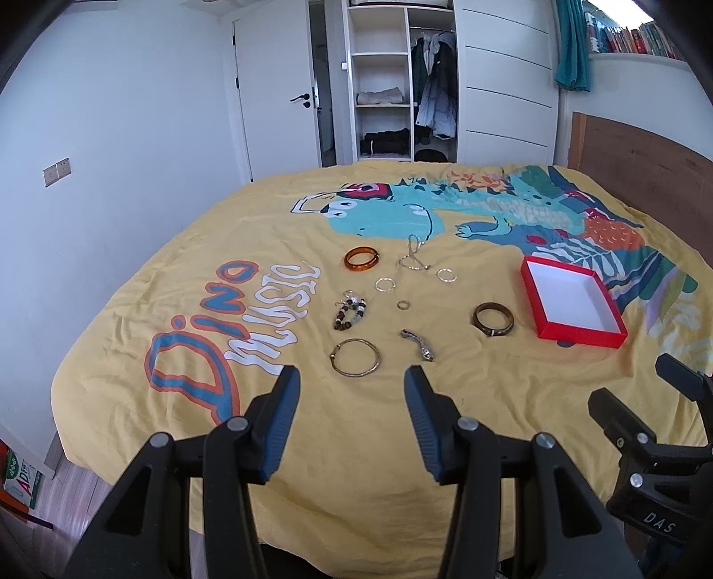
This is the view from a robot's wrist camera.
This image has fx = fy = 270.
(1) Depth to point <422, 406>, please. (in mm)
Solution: Looks like 90 millimeters.
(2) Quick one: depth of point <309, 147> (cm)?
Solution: Maybe 180.5 centimeters.
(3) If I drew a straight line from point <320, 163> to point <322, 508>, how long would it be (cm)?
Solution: It's about 208.1 centimeters.
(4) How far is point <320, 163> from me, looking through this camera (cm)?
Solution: 187.3 centimeters.
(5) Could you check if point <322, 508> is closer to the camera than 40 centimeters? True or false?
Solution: True.
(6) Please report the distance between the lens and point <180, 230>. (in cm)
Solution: Close to 161.0 centimeters.
